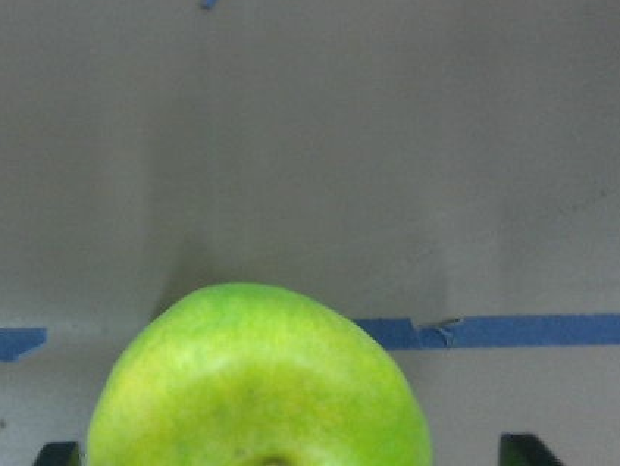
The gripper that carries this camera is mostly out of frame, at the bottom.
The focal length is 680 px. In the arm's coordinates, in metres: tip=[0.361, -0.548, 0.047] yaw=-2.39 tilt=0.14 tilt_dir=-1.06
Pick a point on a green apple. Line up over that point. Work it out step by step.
Green apple: at (260, 429)
Spot straight below the gripper: (283, 453)
Gap right in the picture ~ -0.005 m
Gap up in the picture ~ 0.006 m
Picture right, in the arm's axes = (cos(yaw), sin(yaw)) = (cos(-2.39), sin(-2.39)) = (-0.731, -0.683)
Picture up, in the arm's axes = (-sin(yaw), cos(yaw)) = (0.683, -0.731)
Move = gap right * picture right + gap up * picture up = -0.005 * (-0.731, -0.683) + 0.006 * (0.683, -0.731) = (0.008, -0.001) m
Goal = tip + move = (0.361, -0.548) + (0.008, -0.001) = (0.369, -0.549) m
Length of the move = sqrt(0.008**2 + (-0.001)**2) = 0.008 m
Lined up already (within 0.02 m)? 0.008 < 0.02, so yes
